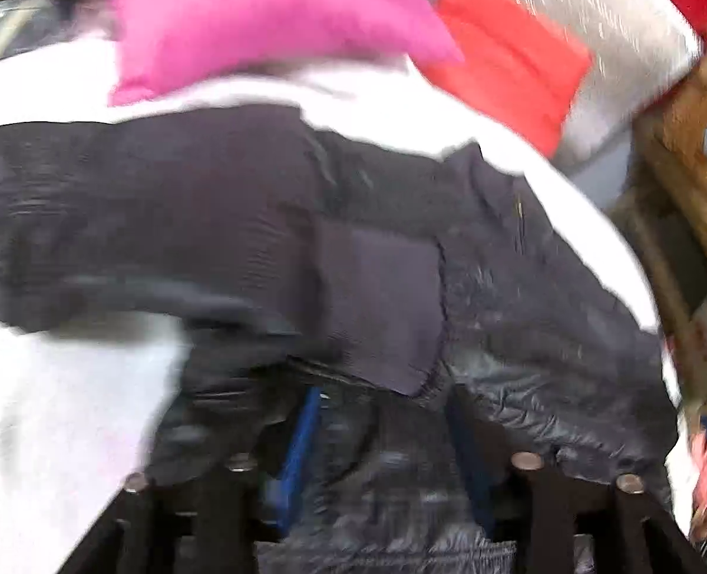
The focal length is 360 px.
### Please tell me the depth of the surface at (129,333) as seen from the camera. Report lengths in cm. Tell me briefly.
About 15.6 cm.

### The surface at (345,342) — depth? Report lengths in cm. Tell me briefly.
Looks like 19.8 cm.

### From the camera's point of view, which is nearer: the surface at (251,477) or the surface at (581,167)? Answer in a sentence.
The surface at (251,477) is closest.

